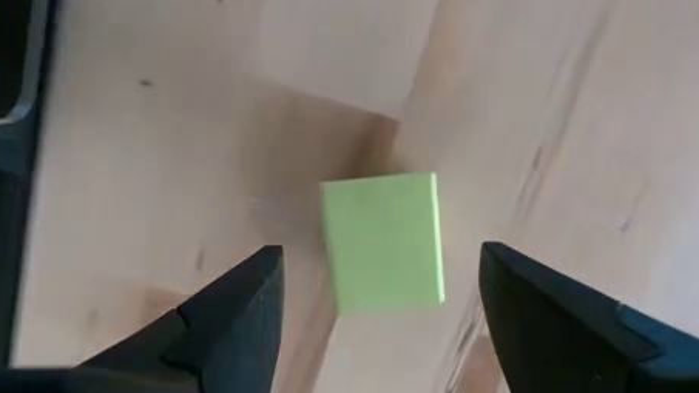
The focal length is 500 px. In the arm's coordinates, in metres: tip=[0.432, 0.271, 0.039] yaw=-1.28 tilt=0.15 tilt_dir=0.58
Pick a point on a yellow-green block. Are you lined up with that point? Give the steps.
Yellow-green block: at (380, 208)
Spot straight below the gripper: (384, 233)
Gap right in the image ≈ -0.001 m
Gap up in the image ≈ 0.007 m
Image right, in the arm's axes = (cos(yaw), sin(yaw)) = (cos(-1.28), sin(-1.28)) = (0.287, -0.958)
Image up, in the arm's axes = (-sin(yaw), cos(yaw)) = (0.958, 0.287)
Move = gap right × image right + gap up × image up = -0.001 × (0.287, -0.958) + 0.007 × (0.958, 0.287) = (0.006, 0.003) m
New position = tip + move = (0.432, 0.271) + (0.006, 0.003) = (0.438, 0.274) m
Distance to move = √(0.006² + 0.003²) = 0.007 m
Lined up (within 0.02 m)? 0.007 < 0.02, so yes
